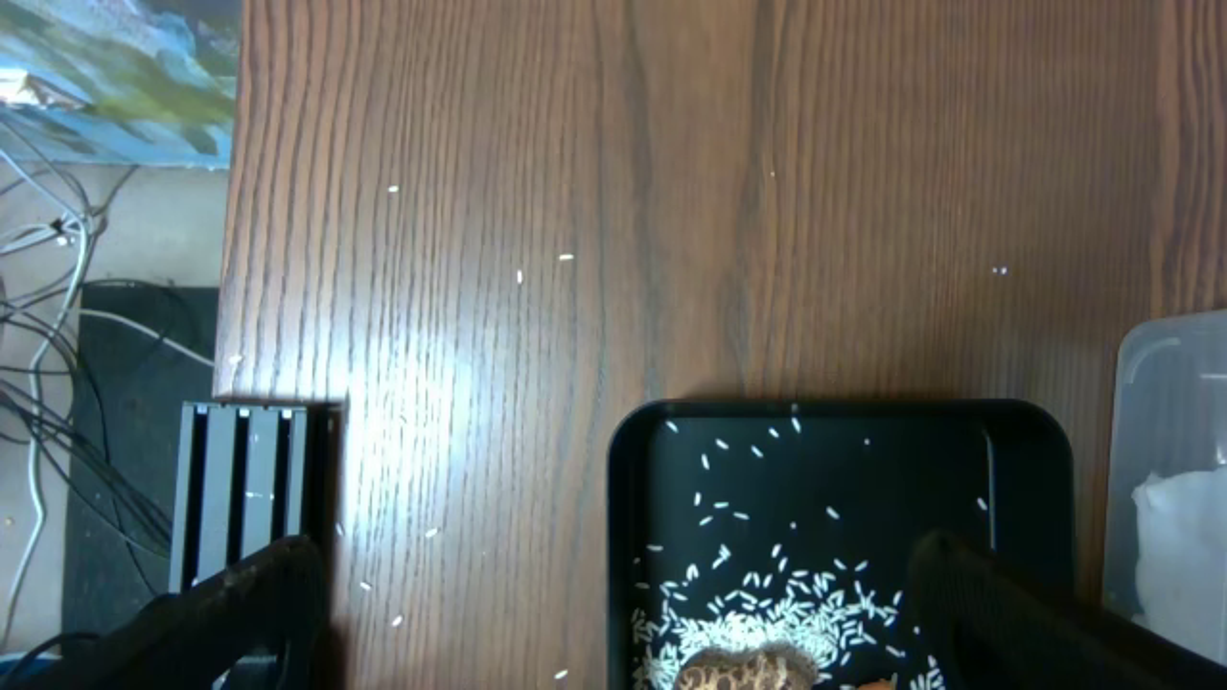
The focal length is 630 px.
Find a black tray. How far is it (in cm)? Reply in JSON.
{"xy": [902, 462], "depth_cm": 28.6}
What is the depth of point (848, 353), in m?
0.29
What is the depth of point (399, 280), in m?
0.30
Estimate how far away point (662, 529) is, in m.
0.29
